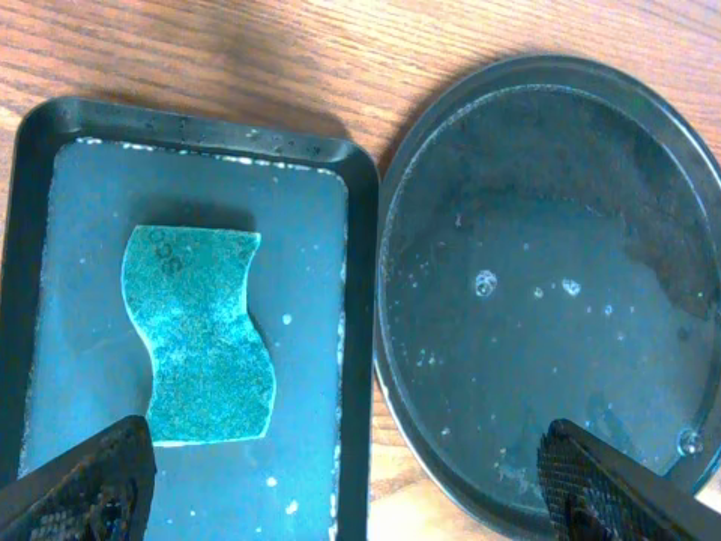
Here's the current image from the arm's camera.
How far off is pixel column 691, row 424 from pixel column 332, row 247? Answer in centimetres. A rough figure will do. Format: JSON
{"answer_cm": 34}
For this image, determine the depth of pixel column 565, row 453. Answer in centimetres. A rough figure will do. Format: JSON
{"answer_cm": 9}
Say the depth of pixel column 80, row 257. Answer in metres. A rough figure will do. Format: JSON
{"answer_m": 0.26}
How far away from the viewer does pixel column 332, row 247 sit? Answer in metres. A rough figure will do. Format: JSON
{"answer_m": 0.32}
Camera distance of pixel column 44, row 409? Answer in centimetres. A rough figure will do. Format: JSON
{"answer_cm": 25}
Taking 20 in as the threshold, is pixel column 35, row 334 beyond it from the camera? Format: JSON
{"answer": false}
